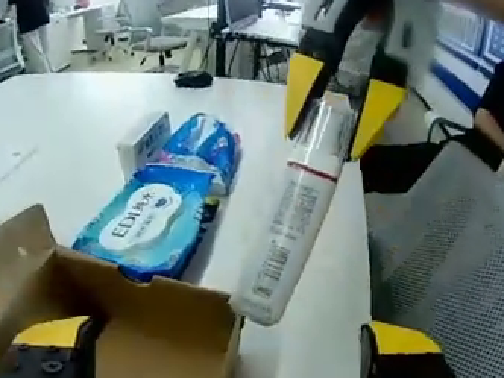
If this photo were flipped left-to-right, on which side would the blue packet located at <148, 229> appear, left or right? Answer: Right.
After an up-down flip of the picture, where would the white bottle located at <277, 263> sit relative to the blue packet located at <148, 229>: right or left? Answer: Right.
